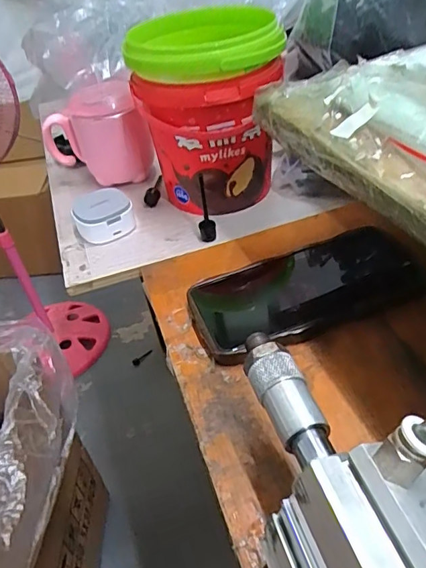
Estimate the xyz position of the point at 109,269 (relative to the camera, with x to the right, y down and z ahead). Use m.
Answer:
(-0.089, -0.012, 0.420)

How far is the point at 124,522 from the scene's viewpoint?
1.034 meters

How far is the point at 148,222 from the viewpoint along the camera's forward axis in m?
0.477

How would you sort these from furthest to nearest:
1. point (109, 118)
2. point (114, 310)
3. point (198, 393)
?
point (114, 310) > point (109, 118) > point (198, 393)

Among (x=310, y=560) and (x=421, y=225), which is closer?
(x=310, y=560)

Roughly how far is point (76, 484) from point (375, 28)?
31.37 inches

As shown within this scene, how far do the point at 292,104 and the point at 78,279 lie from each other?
22.6cm

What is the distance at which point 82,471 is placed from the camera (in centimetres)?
87.3

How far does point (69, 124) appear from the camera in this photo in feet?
1.654

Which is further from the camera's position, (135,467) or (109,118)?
(135,467)

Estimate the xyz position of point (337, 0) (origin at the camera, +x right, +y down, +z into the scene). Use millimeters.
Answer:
(112, -256, 439)

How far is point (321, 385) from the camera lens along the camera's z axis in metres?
0.304

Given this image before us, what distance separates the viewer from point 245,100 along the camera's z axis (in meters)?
0.395

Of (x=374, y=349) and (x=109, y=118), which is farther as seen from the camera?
(x=109, y=118)

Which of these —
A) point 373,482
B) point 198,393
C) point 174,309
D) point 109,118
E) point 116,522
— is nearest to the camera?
point 373,482

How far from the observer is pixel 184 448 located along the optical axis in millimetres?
1098

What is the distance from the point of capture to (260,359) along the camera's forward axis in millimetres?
232

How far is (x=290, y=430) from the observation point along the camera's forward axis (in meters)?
0.205

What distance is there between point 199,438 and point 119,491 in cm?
87.5

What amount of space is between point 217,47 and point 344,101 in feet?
0.456

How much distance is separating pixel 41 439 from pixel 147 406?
56.5 centimetres

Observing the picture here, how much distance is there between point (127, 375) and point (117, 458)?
22.0 cm

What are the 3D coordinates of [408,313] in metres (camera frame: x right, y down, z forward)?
(0.135, 0.020, 0.338)
